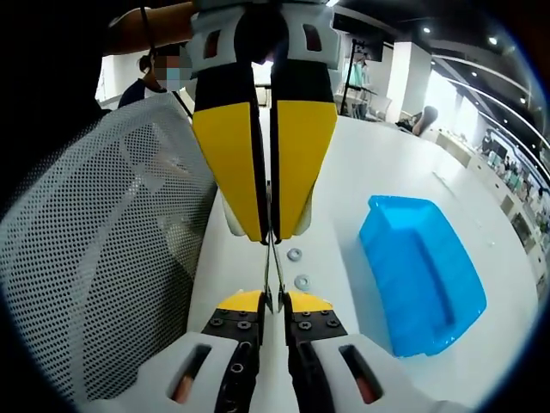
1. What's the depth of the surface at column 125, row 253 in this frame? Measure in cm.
11.3
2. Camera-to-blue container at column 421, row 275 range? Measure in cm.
15.5
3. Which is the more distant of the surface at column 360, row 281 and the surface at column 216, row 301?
surface at column 360, row 281
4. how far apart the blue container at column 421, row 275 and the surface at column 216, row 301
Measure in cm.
22.4
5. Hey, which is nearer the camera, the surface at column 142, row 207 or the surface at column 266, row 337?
surface at column 266, row 337
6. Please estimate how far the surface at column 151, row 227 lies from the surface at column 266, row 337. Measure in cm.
14.6
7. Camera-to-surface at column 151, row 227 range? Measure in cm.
14.9
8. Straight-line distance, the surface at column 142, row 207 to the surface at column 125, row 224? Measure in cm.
2.8
